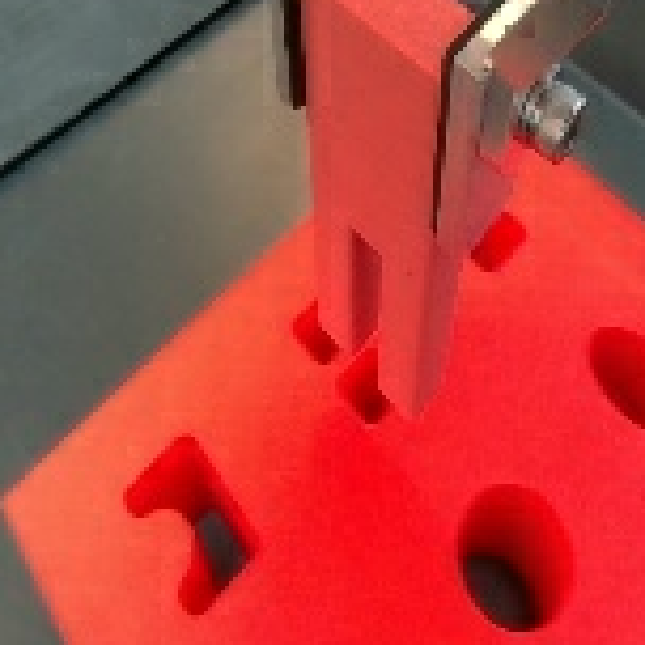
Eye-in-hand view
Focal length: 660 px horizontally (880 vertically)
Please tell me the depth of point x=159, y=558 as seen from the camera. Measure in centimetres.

20.9 centimetres

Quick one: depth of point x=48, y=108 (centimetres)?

34.9 centimetres

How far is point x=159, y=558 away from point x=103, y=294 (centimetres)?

13.1 centimetres

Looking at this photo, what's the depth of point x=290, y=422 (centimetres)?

22.6 centimetres

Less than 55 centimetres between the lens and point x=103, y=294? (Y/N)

Y

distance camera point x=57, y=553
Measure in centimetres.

21.1 centimetres

